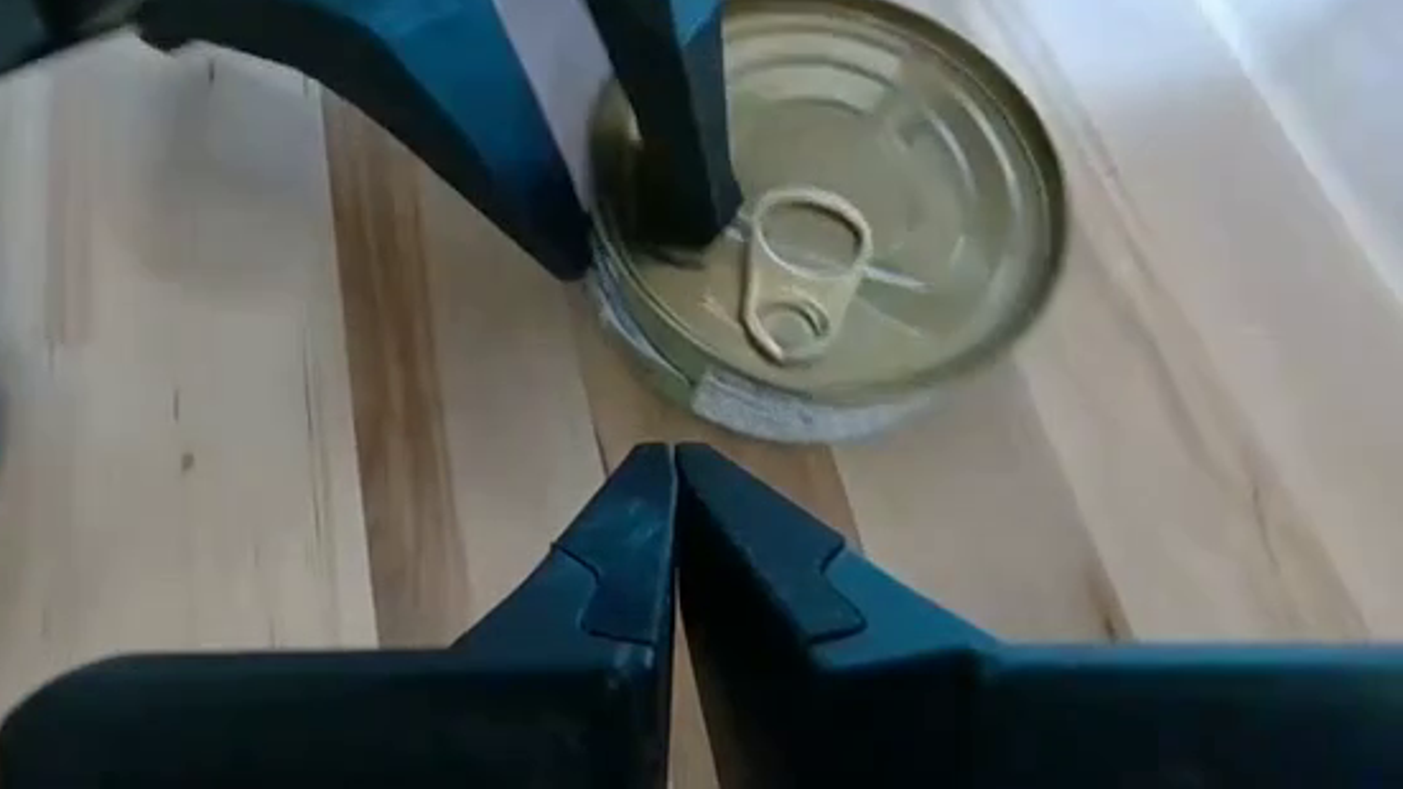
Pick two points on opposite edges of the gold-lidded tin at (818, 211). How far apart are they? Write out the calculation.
Real span: about 9.4 cm
Edge pixels: (632, 350), (1002, 75)
Span in the image = sqrt((1002 - 632)^2 + (350 - 75)^2) = 461 px
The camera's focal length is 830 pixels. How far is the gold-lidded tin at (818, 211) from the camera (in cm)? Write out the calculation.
Distance from the camera = focal length * real span / span in the image = 830 * 9.4 / 461 = 16.9 cm
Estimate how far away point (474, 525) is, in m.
0.15
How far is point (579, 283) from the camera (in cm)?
16.9
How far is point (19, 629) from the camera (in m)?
0.14
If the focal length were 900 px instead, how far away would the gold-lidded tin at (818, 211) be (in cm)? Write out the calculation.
Distance from the camera = focal length * real span / span in the image = 900 * 9.4 / 461 = 18.4 cm
